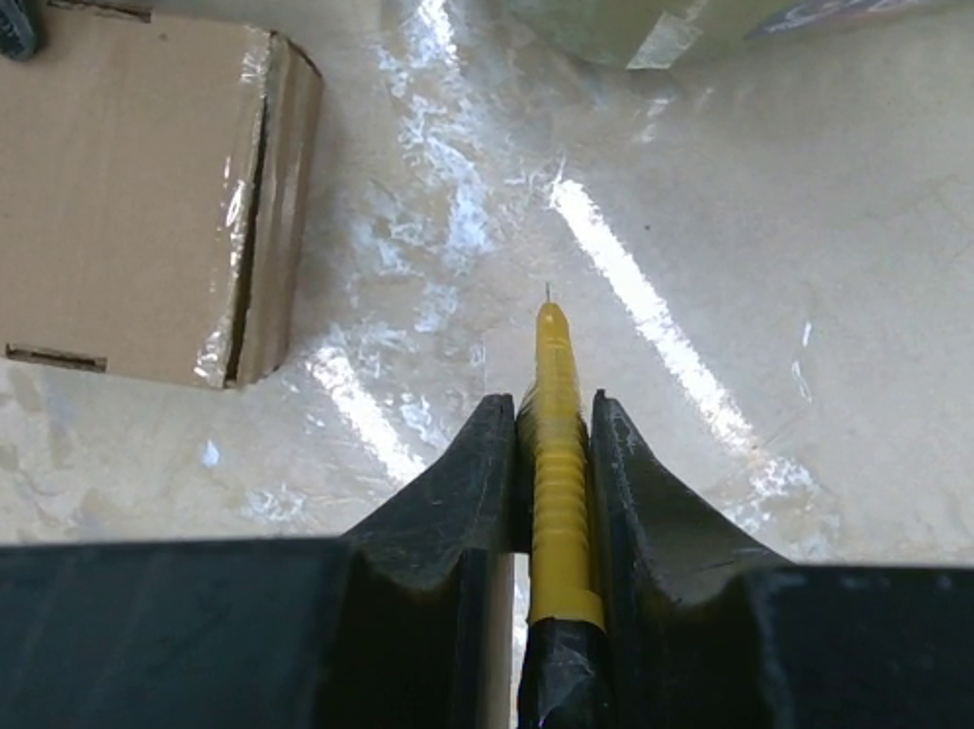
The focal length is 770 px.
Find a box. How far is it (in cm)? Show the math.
Location: (112, 190)
Endpoints: (79, 368), (127, 7)
Apparent size = sqrt((127 - 79)^2 + (368 - 7)^2) = 364 px
Actual size: about 10.9 cm
Distance = focal length * actual size / apparent size = 770 * 10.9 / 364 = 23.1 cm
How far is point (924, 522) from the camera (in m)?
0.311
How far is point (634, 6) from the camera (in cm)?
19.2
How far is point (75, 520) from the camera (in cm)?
29.6
